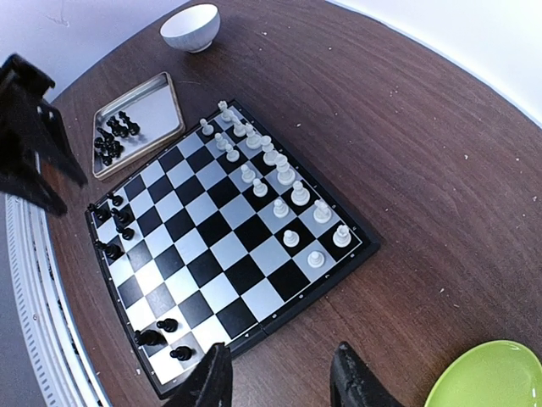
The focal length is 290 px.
The side offset from the fingertips to the black pawn seen at (183, 352) works out to ninety-four millimetres left.
From the fingertips, the distance to the board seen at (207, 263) comes to two hundred fourteen millimetres.
From the end effector fingertips to the green plate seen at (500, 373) it is two hundred seventy-four millimetres.
